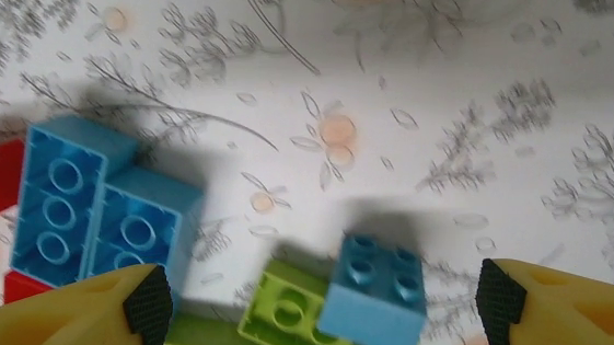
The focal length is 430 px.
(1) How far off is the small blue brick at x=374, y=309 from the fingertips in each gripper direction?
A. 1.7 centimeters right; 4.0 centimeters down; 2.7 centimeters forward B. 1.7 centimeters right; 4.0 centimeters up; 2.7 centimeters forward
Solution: A
